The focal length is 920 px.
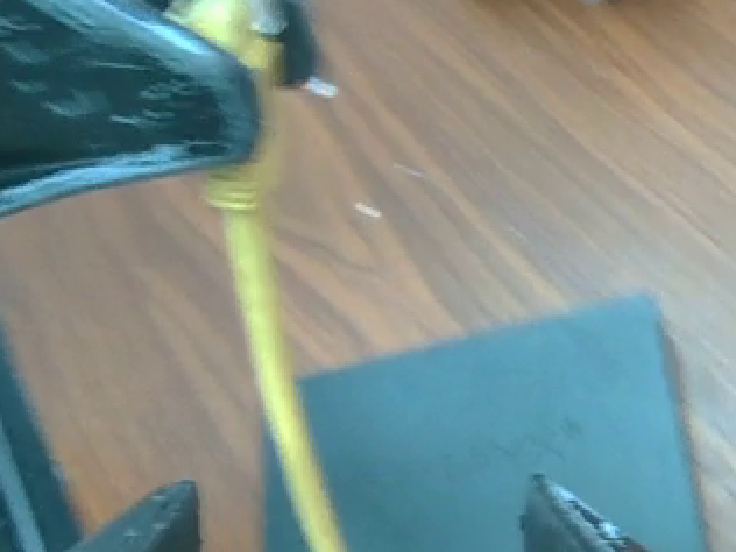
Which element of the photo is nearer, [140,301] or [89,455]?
[89,455]

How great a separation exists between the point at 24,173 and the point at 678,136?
30.6 cm

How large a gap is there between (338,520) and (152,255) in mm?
207

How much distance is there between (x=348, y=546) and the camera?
32.4cm

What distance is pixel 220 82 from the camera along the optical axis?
118 millimetres

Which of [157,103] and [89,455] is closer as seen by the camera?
[157,103]

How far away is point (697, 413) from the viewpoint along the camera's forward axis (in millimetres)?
321

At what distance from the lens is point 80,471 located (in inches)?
16.94

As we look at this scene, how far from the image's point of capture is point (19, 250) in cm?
53.1

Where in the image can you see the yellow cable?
[278,376]

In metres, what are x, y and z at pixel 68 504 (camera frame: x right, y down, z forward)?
(-0.143, 0.108, 0.425)

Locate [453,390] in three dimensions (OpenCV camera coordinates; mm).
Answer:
(31, 43, 338)

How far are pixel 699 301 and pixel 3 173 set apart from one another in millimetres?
272

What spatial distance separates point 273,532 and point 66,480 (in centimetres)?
14.2

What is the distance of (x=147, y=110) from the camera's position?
0.403 feet

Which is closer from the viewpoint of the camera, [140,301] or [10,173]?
[10,173]

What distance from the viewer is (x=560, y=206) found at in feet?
1.27

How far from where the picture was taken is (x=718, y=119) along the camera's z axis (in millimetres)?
377
